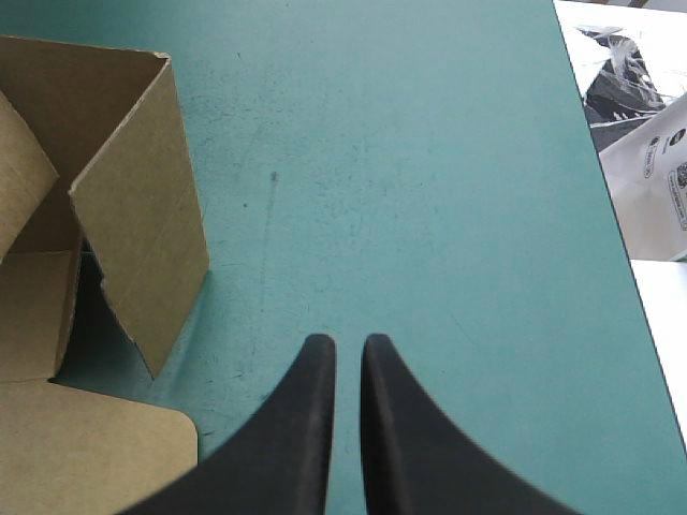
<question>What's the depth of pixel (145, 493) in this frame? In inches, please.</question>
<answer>12.9 inches.</answer>
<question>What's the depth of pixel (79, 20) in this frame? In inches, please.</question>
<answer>20.2 inches.</answer>
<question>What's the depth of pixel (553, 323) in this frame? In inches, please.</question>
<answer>17.0 inches.</answer>
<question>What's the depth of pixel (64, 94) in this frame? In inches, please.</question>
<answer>10.6 inches.</answer>
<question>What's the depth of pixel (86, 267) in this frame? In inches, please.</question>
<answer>15.6 inches.</answer>
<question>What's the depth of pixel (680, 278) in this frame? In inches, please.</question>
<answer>22.4 inches.</answer>
